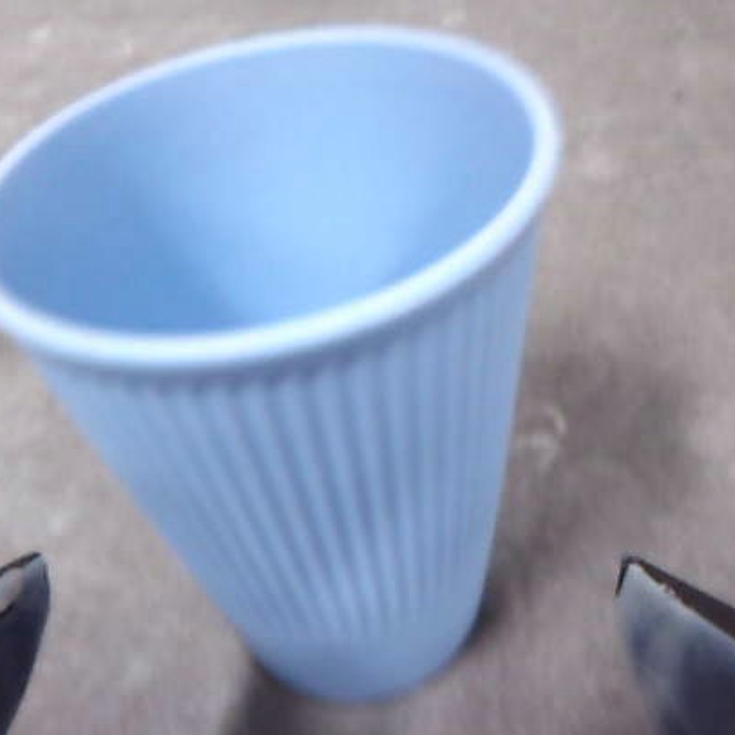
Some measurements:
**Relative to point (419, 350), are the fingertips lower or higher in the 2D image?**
lower

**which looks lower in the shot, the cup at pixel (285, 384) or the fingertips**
the fingertips

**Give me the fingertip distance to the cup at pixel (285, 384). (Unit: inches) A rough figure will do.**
2 inches

